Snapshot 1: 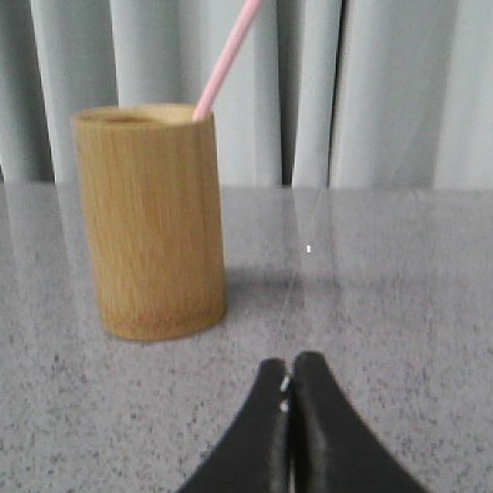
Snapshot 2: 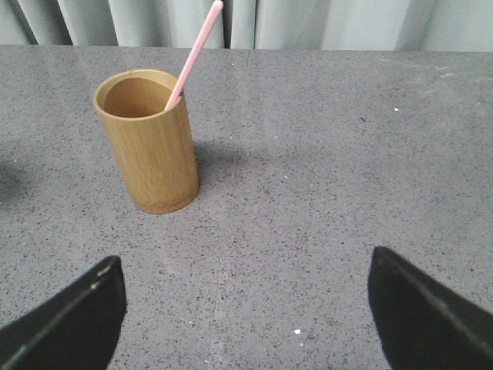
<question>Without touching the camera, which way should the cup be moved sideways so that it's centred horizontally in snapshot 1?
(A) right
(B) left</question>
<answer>(A)</answer>
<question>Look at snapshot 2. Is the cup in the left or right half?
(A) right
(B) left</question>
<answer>(B)</answer>
